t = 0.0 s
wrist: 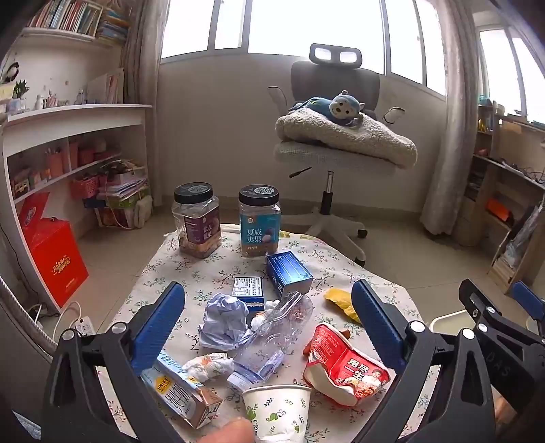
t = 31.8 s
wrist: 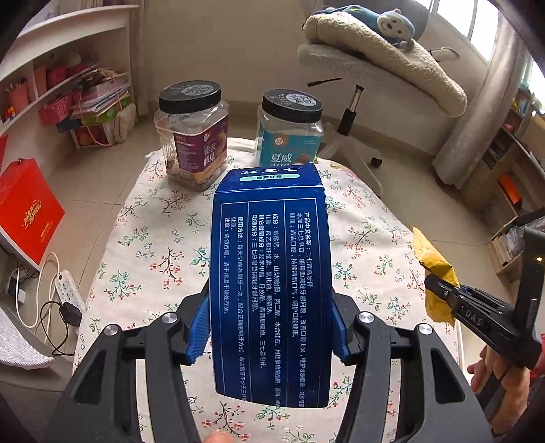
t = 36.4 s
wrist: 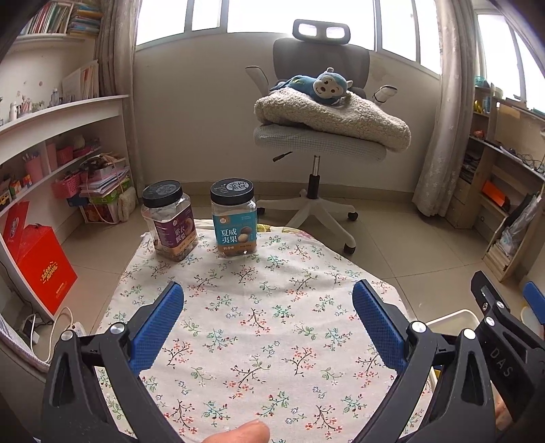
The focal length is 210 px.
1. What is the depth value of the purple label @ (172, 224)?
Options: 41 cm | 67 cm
41 cm
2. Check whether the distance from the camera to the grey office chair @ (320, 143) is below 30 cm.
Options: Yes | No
No
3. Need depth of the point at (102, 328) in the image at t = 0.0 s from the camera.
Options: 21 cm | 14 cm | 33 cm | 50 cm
50 cm
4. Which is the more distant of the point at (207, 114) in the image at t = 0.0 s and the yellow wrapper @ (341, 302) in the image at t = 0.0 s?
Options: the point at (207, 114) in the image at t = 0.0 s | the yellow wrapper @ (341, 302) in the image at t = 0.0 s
the point at (207, 114) in the image at t = 0.0 s
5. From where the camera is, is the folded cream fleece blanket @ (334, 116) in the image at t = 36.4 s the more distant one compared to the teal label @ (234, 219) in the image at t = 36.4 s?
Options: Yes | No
Yes
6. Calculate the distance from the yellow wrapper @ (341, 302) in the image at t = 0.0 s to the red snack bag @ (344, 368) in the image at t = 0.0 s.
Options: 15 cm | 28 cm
15 cm
